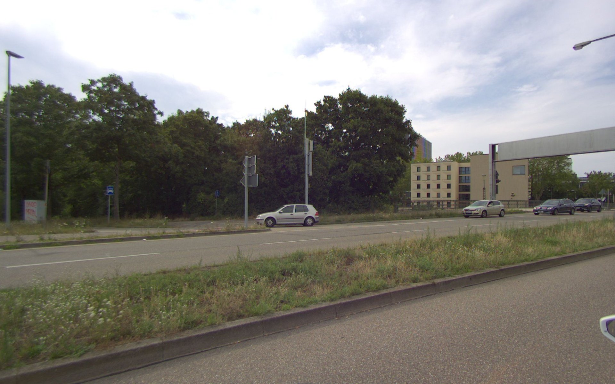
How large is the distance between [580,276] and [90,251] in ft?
36.3

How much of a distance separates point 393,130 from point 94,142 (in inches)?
1058

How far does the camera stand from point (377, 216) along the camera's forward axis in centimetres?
2508

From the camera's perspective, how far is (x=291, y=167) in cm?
2782

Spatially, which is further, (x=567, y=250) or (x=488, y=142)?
(x=488, y=142)

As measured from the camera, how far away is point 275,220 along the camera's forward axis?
64.3 feet

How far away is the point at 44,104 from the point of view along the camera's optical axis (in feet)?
91.3

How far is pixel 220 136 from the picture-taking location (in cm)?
3676

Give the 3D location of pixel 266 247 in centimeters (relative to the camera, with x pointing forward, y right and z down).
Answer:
(854, -118, 138)

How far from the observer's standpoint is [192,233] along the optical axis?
511 inches

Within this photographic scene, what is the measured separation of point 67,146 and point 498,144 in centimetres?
3963

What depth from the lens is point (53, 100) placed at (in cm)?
2876

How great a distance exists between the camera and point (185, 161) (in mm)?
30603

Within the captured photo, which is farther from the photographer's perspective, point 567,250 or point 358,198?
point 358,198

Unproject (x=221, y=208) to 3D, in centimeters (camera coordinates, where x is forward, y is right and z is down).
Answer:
(2906, -817, 125)

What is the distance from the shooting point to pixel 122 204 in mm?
37668

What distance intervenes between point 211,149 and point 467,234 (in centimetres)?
3233

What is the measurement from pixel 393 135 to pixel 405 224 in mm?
16387

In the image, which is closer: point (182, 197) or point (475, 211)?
point (475, 211)

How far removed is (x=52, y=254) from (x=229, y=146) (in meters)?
23.7

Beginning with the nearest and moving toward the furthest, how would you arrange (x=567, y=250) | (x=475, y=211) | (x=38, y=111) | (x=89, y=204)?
1. (x=567, y=250)
2. (x=475, y=211)
3. (x=38, y=111)
4. (x=89, y=204)

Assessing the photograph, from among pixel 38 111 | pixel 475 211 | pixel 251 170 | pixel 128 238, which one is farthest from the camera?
pixel 38 111

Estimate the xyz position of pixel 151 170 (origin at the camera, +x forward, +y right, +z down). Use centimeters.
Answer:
(3350, -1688, -241)
